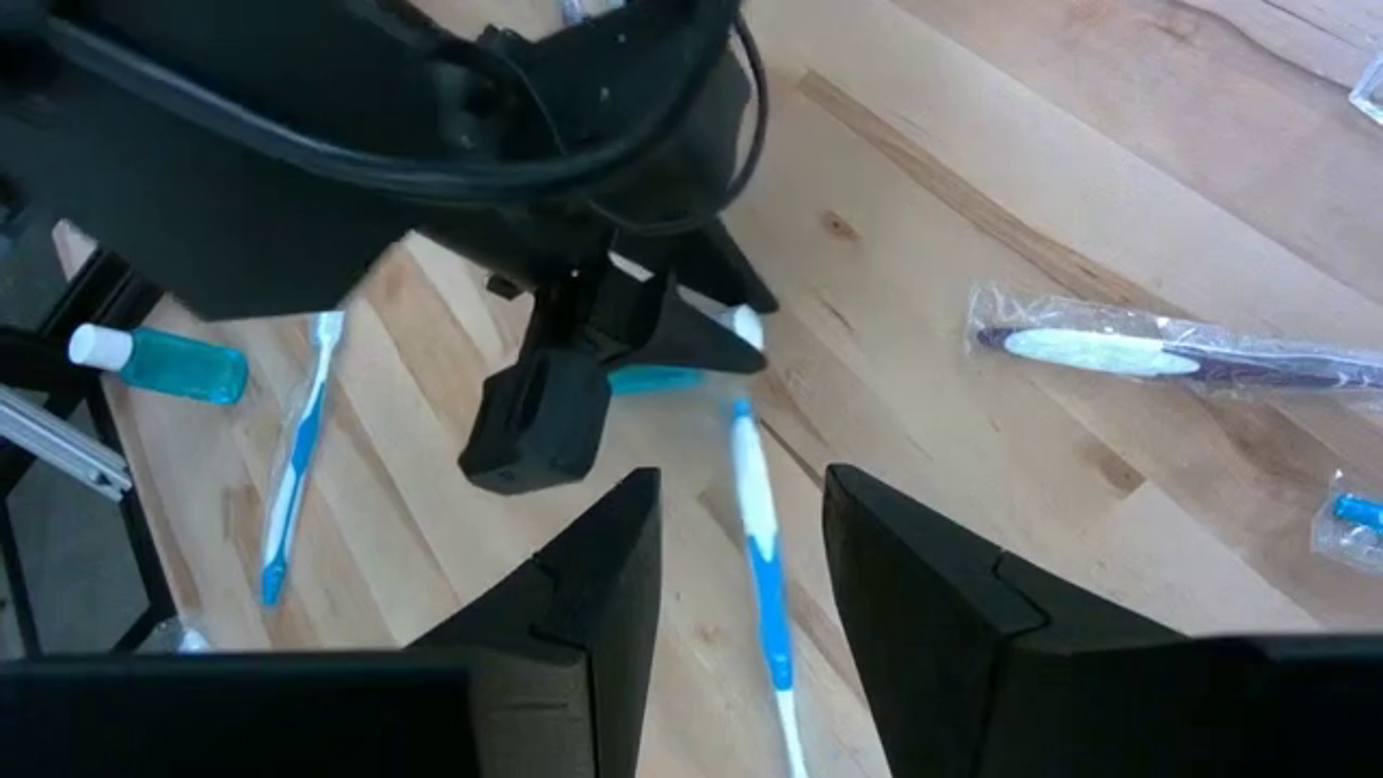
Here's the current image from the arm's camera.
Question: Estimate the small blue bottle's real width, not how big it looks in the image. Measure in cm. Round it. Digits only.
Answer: 4

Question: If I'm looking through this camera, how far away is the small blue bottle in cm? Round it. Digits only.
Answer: 42

